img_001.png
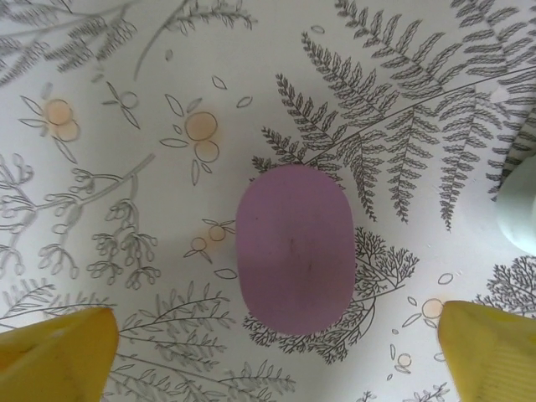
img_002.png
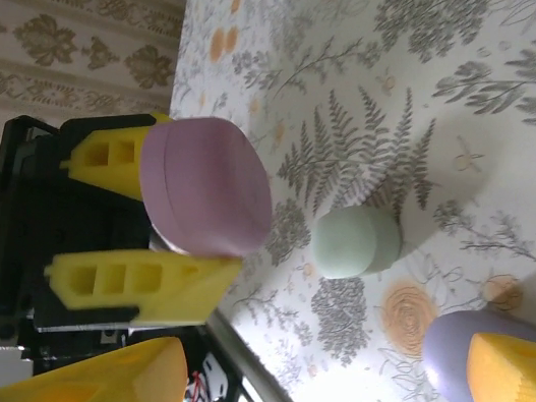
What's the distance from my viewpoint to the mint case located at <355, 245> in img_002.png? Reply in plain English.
Close to 22.1 centimeters.
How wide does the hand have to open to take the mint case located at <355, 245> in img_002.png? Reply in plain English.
Somewhere near 3.9 centimeters.
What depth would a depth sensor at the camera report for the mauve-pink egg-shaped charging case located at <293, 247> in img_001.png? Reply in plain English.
It's about 13.3 centimeters away.
